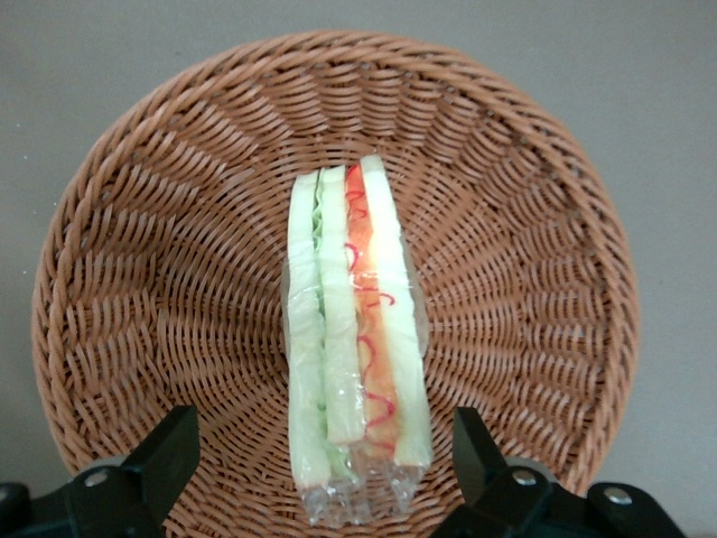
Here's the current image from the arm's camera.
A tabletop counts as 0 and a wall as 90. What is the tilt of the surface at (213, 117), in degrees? About 60°
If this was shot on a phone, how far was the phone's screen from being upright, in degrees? About 83°
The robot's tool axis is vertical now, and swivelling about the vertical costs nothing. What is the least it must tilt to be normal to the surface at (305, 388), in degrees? About 40°
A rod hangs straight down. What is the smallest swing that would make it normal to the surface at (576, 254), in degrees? About 65°
